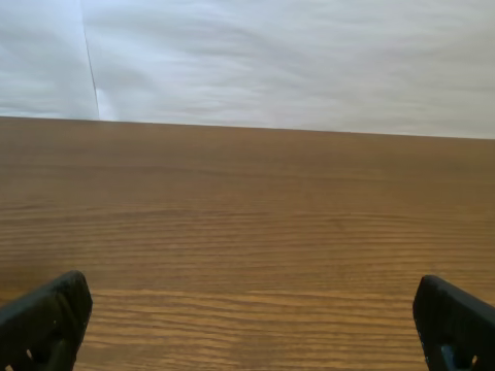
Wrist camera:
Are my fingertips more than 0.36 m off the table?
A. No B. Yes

A

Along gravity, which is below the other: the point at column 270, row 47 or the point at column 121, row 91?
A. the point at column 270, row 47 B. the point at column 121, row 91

B

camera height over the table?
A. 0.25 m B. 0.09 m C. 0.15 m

A

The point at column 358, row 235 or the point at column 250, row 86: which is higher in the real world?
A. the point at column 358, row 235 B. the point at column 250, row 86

B

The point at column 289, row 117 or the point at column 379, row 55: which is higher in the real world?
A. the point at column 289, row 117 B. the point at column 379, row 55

B

